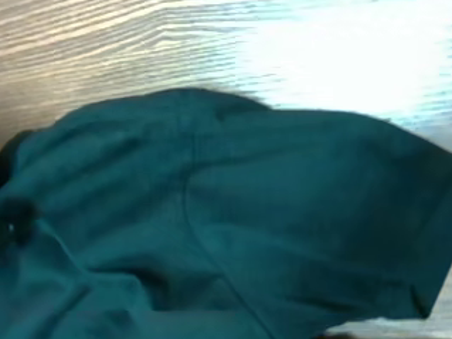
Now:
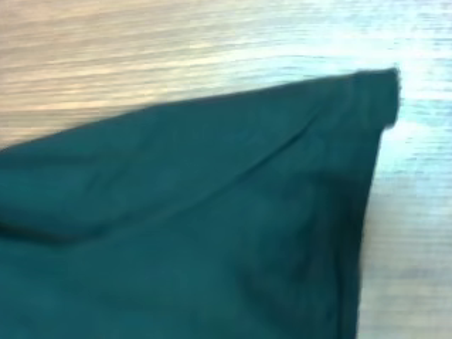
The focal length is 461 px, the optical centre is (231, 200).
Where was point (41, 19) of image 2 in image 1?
out of view
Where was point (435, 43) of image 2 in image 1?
out of view
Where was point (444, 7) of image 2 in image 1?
out of view
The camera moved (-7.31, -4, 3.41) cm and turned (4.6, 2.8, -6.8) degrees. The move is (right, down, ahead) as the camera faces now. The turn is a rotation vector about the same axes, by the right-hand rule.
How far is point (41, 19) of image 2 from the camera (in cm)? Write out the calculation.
Match in image 1: out of view, so can't triangulate
Depth by eye ≈ 31.4 cm
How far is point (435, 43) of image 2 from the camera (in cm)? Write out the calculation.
Match in image 1: out of view, so can't triangulate
Depth by eye ≈ 25.0 cm
